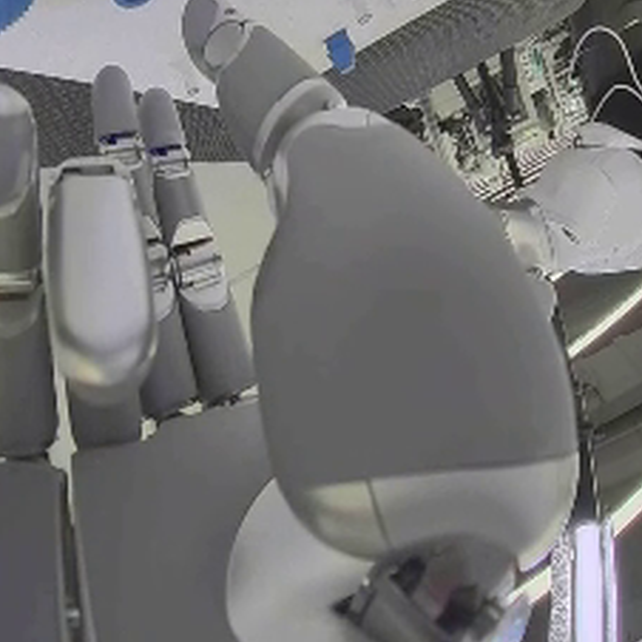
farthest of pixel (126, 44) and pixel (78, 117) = pixel (78, 117)
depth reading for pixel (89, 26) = 13.0 cm
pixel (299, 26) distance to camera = 22.2 cm
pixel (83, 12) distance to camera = 11.9 cm
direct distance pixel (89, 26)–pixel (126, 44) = 2.8 cm
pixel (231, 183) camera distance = 125.2 cm
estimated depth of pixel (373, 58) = 36.0 cm
